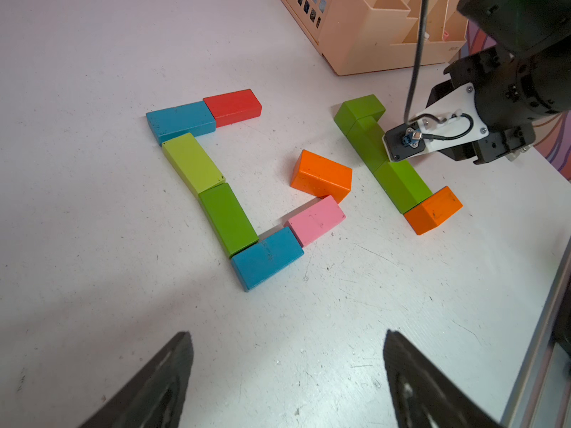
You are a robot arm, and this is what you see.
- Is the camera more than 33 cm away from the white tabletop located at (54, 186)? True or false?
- false
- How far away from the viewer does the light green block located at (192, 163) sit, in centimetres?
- It's roughly 22.5 cm from the lens.
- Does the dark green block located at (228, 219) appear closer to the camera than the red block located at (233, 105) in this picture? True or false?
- true
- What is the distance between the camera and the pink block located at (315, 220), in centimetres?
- It's about 23.7 cm away.
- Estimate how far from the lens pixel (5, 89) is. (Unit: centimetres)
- It's about 21.7 cm away.
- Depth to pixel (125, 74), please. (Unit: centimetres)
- 26.2 cm or so.
